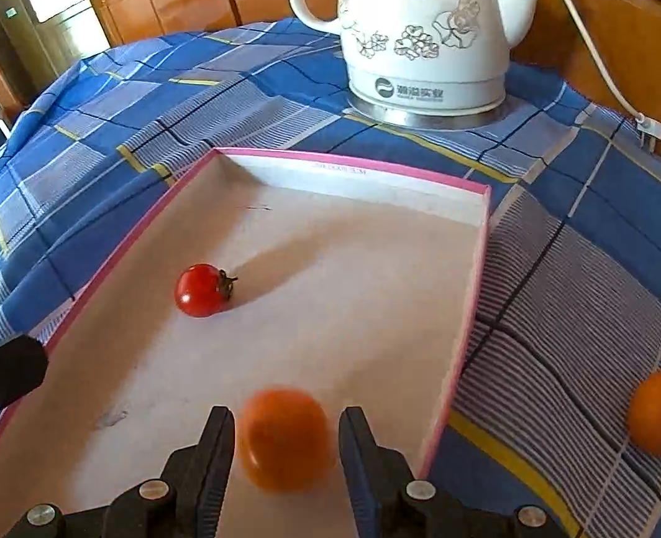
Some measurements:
Q: What distance is the spot at (524, 484) from the camera at? In centimetres, please. Reply in plain English.
A: Relative to the camera, the spot at (524, 484) sits at a depth of 11.7cm.
Q: What's the range from the camera to the spot at (399, 323)? In centimetres, please. Reply in plain English.
A: The image puts the spot at (399, 323) at a depth of 17.8cm.
Q: Order the spot at (353, 14) and the spot at (33, 387) by distance to the camera: which is closest? Reply in plain English.
A: Between the spot at (353, 14) and the spot at (33, 387), the one closer to the camera is the spot at (33, 387).
